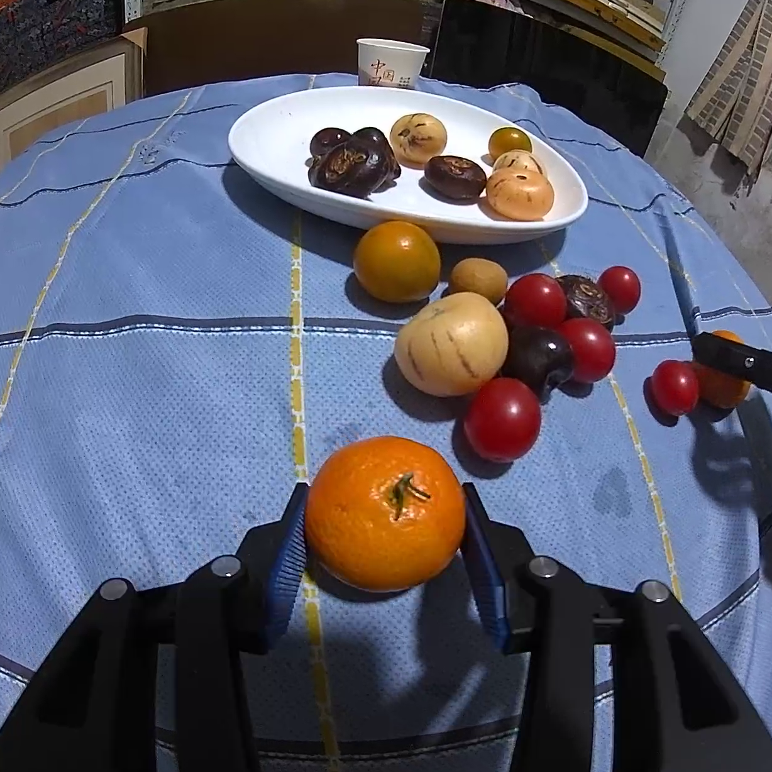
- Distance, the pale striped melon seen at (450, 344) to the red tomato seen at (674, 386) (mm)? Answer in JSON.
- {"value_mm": 136}
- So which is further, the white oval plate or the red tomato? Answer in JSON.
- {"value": "white oval plate"}
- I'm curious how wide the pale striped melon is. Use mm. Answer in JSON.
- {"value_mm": 42}
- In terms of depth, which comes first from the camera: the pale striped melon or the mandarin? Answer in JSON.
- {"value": "mandarin"}
